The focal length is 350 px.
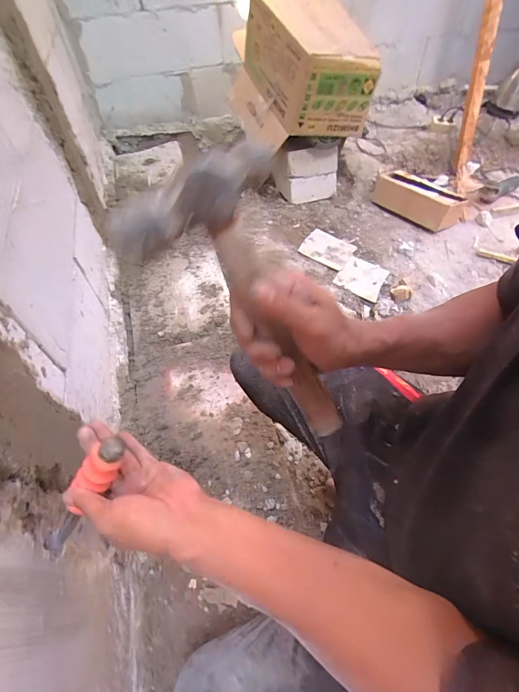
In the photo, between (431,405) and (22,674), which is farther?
(431,405)

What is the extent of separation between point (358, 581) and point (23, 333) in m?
0.517

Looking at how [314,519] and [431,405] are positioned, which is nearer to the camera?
[431,405]

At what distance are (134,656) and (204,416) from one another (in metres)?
0.422

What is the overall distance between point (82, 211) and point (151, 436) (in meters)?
0.664

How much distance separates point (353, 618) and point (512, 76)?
2055 millimetres

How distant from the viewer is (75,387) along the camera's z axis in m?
0.634

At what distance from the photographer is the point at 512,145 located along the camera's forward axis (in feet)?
5.080

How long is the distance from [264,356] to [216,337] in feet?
2.229

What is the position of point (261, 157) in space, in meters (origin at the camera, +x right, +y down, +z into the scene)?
(0.008, -0.631, 1.196)

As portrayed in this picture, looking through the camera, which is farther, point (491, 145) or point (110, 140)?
point (110, 140)

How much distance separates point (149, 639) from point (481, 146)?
198.6 cm

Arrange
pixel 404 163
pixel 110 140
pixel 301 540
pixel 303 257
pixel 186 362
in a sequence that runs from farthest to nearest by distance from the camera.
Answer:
pixel 110 140 > pixel 404 163 > pixel 303 257 > pixel 186 362 > pixel 301 540

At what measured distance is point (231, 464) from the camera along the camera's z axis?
0.726 metres

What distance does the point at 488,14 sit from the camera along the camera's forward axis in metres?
1.179

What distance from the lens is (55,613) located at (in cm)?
37.9

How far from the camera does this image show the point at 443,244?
4.222ft

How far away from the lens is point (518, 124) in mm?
1569

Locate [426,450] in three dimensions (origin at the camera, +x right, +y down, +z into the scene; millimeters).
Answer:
(172, 107, 360)

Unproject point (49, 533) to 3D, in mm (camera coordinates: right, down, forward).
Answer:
(-252, 225, 418)

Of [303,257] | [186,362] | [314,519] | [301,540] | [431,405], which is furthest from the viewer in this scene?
[303,257]

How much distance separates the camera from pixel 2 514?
1.116 ft

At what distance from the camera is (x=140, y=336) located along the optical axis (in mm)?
995
